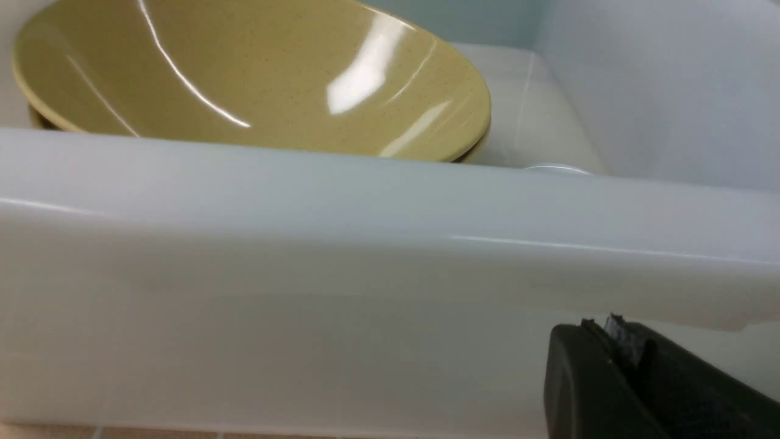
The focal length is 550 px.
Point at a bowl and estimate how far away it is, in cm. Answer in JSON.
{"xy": [255, 74], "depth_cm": 35.0}
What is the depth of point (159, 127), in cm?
29.9
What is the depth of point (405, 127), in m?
0.327
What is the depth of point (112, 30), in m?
0.286
